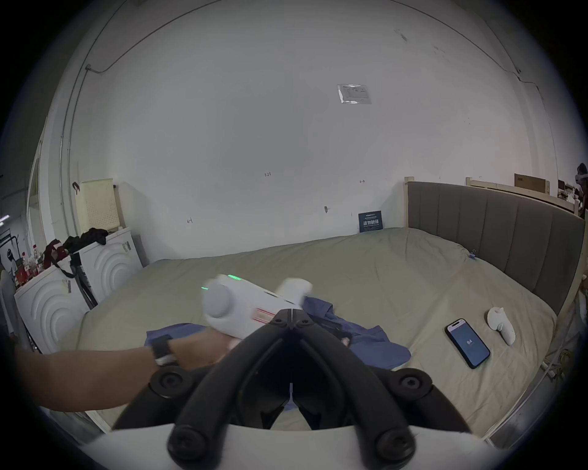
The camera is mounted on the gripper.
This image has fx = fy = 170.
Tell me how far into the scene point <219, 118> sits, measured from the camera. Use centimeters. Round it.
94

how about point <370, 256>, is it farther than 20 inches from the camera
yes

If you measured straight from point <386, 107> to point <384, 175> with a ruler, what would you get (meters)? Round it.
0.53

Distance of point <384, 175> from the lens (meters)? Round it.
1.06

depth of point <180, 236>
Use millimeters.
1170

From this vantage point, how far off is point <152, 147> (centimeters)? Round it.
96

